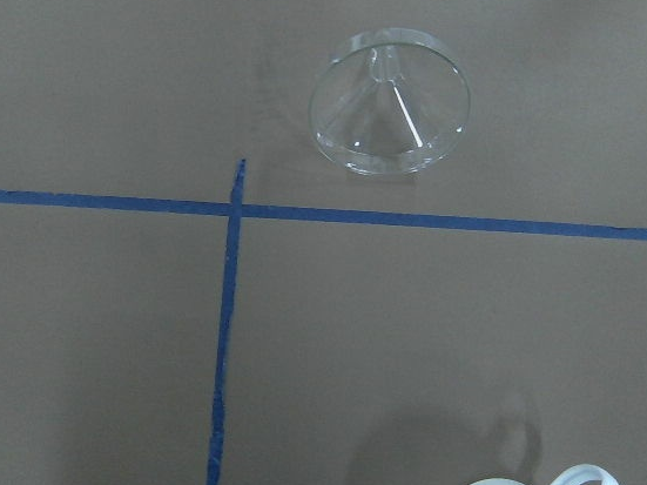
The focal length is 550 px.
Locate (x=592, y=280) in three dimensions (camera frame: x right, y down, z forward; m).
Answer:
(0.209, 0.029, 0.423)

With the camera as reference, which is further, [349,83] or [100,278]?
[349,83]

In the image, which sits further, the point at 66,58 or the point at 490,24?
the point at 490,24

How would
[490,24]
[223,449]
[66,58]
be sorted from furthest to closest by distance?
[490,24], [66,58], [223,449]

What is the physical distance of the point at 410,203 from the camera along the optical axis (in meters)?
0.42

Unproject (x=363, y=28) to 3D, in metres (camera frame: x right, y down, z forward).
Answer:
(0.032, -0.172, 0.442)

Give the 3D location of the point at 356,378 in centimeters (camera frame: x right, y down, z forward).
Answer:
(2.4, 10.0, 39.8)

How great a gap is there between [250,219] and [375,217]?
3.72 inches

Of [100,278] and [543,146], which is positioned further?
[543,146]

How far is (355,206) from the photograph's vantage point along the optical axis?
16.46 inches

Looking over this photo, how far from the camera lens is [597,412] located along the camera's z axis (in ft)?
1.34

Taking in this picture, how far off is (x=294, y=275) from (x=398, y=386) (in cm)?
11.2

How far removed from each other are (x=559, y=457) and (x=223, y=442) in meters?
0.25

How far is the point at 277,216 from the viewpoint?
0.41 metres

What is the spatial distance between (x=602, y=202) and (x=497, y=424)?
0.19 meters

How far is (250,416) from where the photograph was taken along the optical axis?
389 millimetres

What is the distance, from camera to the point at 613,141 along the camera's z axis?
17.43 inches

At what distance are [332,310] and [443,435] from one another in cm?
12.1

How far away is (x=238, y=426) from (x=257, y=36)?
0.974 feet

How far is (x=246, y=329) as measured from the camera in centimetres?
39.8

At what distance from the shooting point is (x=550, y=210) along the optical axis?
1.409 ft

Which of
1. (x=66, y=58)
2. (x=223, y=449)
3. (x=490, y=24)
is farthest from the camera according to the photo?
(x=490, y=24)

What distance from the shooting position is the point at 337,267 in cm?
41.0
